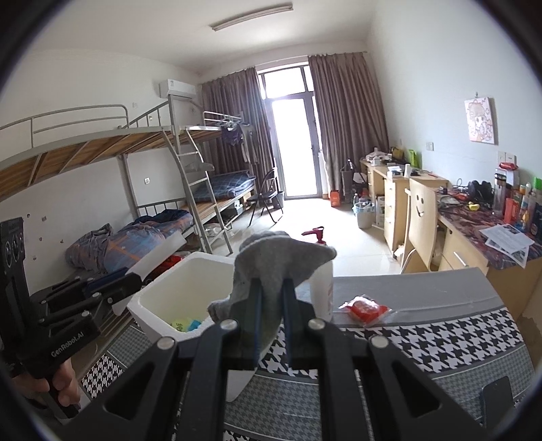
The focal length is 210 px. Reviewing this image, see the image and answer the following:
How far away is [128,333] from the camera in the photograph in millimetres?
383

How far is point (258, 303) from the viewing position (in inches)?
3.66

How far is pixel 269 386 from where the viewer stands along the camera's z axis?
0.26 meters

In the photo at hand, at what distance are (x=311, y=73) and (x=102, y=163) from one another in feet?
11.49

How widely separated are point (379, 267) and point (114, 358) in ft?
6.29

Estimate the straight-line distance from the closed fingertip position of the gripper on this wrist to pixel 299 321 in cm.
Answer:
4.8

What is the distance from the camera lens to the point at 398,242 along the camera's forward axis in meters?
1.65

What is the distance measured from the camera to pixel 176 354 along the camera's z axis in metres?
0.06

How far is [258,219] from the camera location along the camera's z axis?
3245 mm

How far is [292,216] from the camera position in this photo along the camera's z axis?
3185 mm

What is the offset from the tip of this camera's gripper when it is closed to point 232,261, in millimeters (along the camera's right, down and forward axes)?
(-64, 13, 203)

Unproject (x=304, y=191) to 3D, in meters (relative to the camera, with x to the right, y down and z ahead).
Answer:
(0.631, -0.761, 3.953)

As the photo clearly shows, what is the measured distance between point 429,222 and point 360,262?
3.425ft

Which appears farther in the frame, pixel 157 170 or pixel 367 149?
pixel 367 149

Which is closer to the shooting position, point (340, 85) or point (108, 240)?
point (108, 240)

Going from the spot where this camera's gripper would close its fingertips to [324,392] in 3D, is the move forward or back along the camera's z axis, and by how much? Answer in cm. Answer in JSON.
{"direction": "back", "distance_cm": 8.2}

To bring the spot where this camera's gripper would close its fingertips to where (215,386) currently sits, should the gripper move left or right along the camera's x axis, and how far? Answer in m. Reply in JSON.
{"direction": "left", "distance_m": 0.017}

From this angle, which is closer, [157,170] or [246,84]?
[157,170]

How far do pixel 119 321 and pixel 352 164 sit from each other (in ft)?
11.26

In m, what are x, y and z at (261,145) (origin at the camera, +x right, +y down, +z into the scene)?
(-0.177, -1.565, 3.558)

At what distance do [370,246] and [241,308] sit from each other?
7.273 feet

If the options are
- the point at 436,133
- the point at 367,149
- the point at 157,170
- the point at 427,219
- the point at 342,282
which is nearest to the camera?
the point at 342,282

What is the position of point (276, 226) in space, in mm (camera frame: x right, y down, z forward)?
(67, -61, 2895)

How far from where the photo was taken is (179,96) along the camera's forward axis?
2856 millimetres

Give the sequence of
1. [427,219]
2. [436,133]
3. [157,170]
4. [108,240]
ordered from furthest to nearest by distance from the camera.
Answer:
[157,170], [436,133], [108,240], [427,219]

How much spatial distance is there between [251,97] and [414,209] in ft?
11.30

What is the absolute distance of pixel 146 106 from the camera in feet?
7.53
